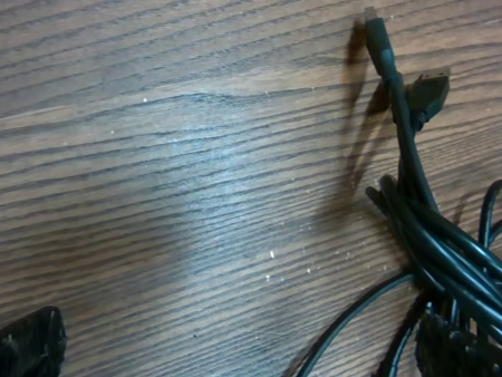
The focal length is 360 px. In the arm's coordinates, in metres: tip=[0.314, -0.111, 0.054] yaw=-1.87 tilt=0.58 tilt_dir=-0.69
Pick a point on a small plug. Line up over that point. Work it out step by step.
Small plug: at (427, 93)
Where the gripper would land: (207, 290)
Error right in the image: about 0.101 m
Error up in the image: about 0.092 m
Image right, in the arm's axes = (cos(yaw), sin(yaw)) = (cos(-1.87), sin(-1.87)) = (-0.295, -0.956)
Image up, in the arm's axes = (-sin(yaw), cos(yaw)) = (0.956, -0.295)
Move = error right * image right + error up * image up = 0.101 * (-0.295, -0.956) + 0.092 * (0.956, -0.295) = (0.058, -0.124) m
Target = tip + move = (0.314, -0.111) + (0.058, -0.124) = (0.372, -0.235) m
Distance to move = sqrt(0.058^2 + (-0.124)^2) = 0.137 m
Lined up already (within 0.02 m)? 0.137 >= 0.02, so no
